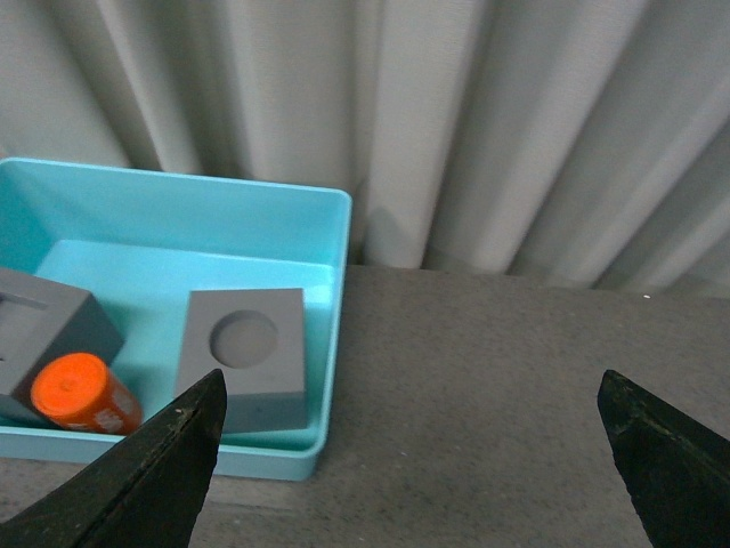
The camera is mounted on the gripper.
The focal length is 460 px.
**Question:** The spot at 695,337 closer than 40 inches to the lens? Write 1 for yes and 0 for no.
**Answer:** 1

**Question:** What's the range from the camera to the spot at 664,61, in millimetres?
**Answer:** 352 millimetres

